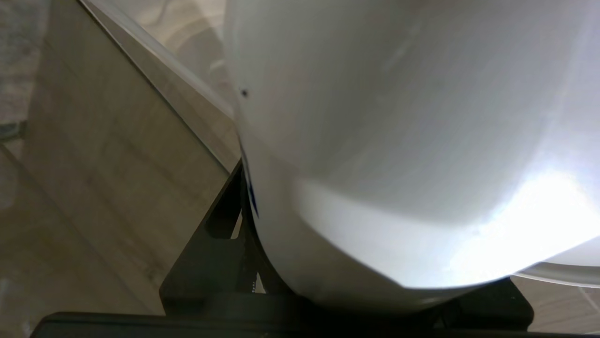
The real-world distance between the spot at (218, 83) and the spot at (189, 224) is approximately 67.4 cm.
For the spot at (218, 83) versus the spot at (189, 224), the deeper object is the spot at (189, 224).
